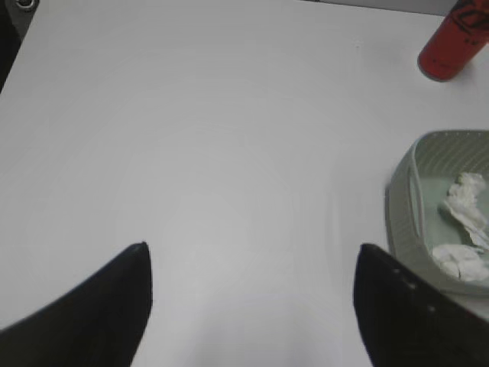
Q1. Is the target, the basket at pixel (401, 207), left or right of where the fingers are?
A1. right

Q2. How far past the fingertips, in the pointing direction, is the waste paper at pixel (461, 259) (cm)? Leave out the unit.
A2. 24.0

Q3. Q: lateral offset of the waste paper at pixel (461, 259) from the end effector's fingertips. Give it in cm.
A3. right 22.2

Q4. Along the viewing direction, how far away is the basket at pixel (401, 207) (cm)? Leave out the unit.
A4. 37.1

